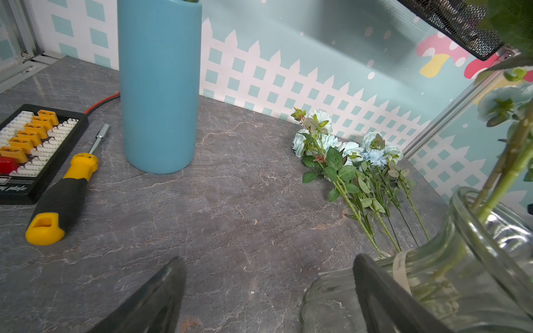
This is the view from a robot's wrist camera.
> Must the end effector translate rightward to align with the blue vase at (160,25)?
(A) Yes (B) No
(B) No
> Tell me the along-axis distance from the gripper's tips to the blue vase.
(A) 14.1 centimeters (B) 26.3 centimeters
(A) 14.1 centimeters
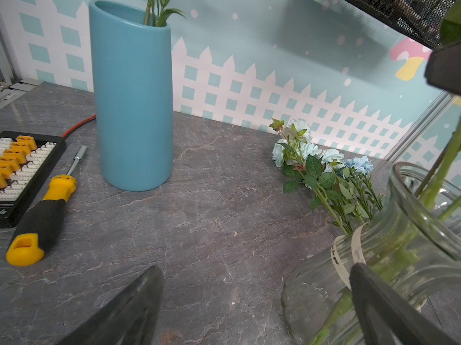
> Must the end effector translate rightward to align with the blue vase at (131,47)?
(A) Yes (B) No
(B) No
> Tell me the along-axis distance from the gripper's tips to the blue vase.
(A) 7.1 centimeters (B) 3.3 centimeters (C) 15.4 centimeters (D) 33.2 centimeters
(C) 15.4 centimeters
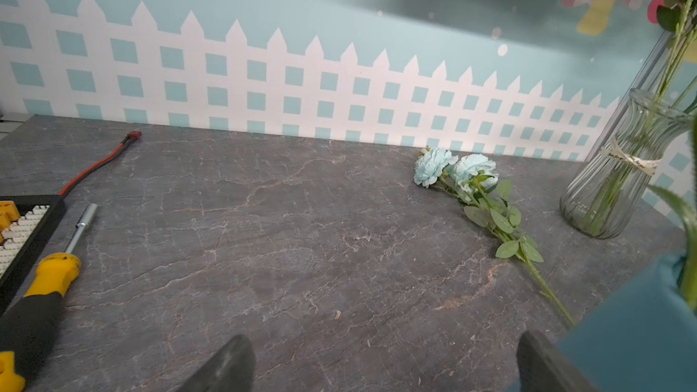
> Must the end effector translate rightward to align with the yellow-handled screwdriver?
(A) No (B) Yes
(A) No
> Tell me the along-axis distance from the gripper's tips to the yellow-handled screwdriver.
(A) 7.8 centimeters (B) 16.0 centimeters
(A) 7.8 centimeters
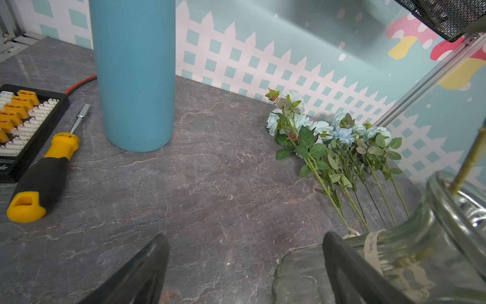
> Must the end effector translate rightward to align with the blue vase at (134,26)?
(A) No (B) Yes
(A) No
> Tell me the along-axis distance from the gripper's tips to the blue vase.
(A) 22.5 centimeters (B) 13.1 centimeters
(B) 13.1 centimeters
